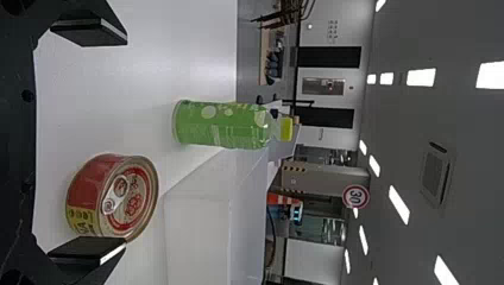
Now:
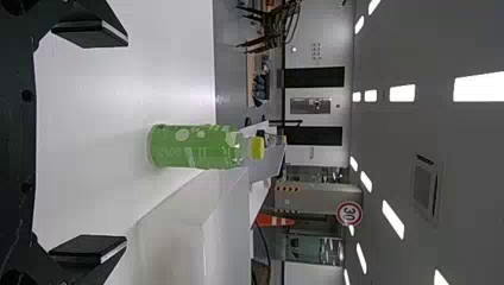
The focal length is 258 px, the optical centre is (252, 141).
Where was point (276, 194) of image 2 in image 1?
[283, 173]
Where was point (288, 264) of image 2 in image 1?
[290, 241]
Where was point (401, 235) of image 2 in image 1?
[405, 220]
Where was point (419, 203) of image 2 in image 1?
[427, 190]
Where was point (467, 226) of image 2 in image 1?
[475, 215]
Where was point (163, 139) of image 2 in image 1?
[189, 115]
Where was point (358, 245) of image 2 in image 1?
[361, 227]
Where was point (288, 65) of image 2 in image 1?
[302, 43]
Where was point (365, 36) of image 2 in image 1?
[386, 14]
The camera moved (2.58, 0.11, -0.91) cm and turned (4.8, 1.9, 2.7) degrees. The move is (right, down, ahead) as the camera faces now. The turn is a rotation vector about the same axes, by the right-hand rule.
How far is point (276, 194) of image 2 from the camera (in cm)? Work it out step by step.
Same point in image 1: (283, 173)
Lens distortion: small
Without the rotation = (283, 173) rotated by (-4.8, -1.9, -2.7) degrees = (277, 194)
Parallax in x = 277 - 276 = 1 px, too small to triangulate
Depth by eye ≈ 876.8 cm
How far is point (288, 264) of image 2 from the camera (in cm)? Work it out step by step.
Same point in image 1: (290, 241)
Lens distortion: small
Without the rotation = (290, 241) rotated by (-4.8, -1.9, -2.7) degrees = (288, 264)
Parallax in x = 288 - 288 = 0 px, too small to triangulate
Depth by eye ≈ 1240.5 cm
